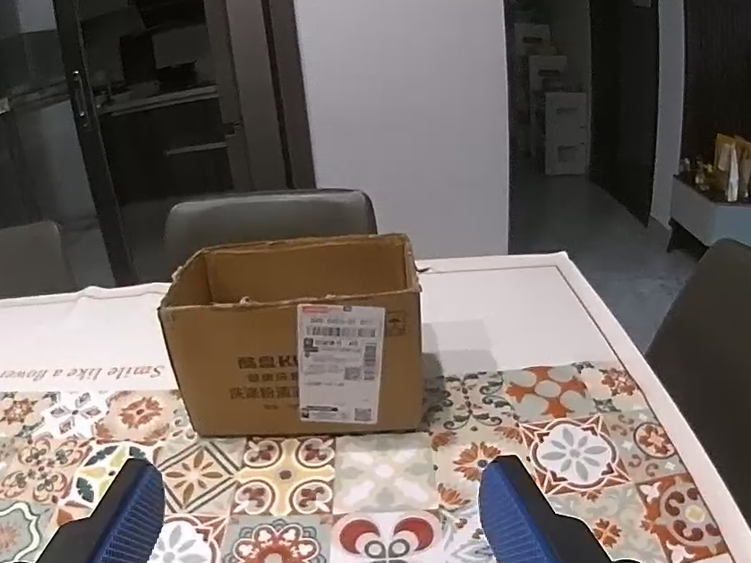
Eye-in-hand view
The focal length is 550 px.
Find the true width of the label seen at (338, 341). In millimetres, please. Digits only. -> 74
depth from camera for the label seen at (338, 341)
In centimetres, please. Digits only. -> 47
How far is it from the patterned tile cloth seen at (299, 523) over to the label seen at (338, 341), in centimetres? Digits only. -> 16
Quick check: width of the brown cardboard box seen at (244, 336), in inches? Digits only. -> 9
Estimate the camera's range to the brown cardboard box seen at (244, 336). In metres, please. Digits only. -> 0.48
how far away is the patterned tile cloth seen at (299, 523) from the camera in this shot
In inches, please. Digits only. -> 17
